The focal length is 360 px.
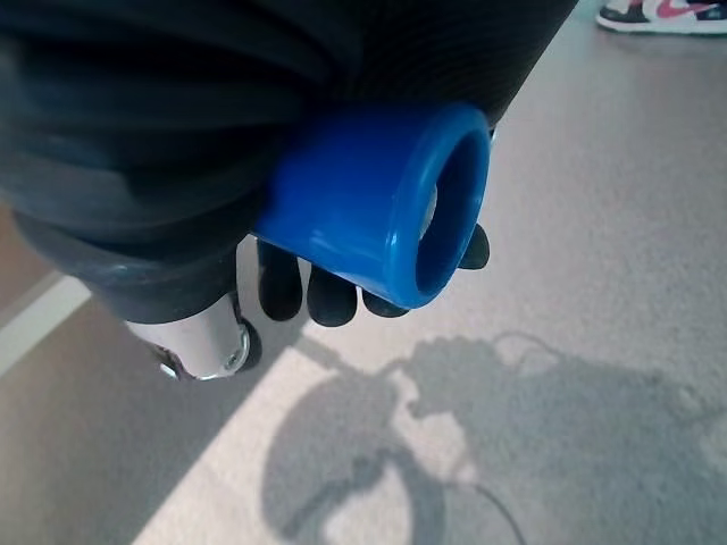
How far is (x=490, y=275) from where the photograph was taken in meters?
0.453

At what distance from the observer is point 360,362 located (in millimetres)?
422

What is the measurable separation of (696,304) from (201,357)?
49.3cm

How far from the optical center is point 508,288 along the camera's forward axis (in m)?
0.437

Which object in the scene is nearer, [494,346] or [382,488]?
[382,488]

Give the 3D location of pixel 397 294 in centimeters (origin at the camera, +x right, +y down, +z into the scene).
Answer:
(1.1, 0.1, 8.0)

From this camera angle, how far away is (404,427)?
1.216ft

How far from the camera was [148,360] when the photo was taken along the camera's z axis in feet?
1.608

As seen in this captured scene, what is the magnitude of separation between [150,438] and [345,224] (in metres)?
0.457

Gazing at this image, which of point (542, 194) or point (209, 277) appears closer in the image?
point (209, 277)

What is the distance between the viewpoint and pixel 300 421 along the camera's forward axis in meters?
0.398

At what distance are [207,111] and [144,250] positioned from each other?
0.094 feet

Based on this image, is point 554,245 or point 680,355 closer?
point 680,355

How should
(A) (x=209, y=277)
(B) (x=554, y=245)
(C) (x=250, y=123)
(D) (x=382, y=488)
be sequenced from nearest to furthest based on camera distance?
1. (C) (x=250, y=123)
2. (A) (x=209, y=277)
3. (D) (x=382, y=488)
4. (B) (x=554, y=245)

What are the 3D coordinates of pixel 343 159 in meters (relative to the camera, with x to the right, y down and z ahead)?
(0.000, -0.028, 0.076)

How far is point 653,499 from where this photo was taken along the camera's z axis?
0.295 metres

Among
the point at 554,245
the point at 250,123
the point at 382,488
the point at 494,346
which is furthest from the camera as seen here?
the point at 554,245

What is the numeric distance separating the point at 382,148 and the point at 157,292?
0.058m

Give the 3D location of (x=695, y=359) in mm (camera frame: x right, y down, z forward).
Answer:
(340, 68, 348)

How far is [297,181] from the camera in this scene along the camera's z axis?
0.081 metres

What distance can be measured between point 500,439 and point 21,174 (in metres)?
0.388

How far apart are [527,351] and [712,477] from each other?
0.171m

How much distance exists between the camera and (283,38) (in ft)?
0.176
